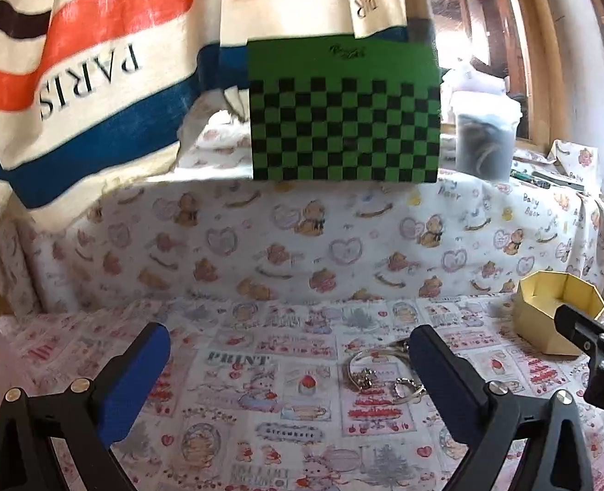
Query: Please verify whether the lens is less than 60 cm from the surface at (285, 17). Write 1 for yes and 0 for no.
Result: 1
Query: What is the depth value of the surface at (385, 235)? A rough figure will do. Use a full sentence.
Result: The distance from the camera to the surface at (385, 235) is 29 cm.
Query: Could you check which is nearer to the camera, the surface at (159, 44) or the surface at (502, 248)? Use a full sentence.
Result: In the comparison between the surface at (159, 44) and the surface at (502, 248), the closer to the camera is the surface at (159, 44).
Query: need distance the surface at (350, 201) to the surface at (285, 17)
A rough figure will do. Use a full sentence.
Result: The distance of the surface at (350, 201) from the surface at (285, 17) is about 25 cm.
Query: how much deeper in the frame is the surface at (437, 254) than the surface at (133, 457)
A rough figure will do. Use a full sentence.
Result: The depth gap between the surface at (133, 457) and the farther surface at (437, 254) is 17 cm.
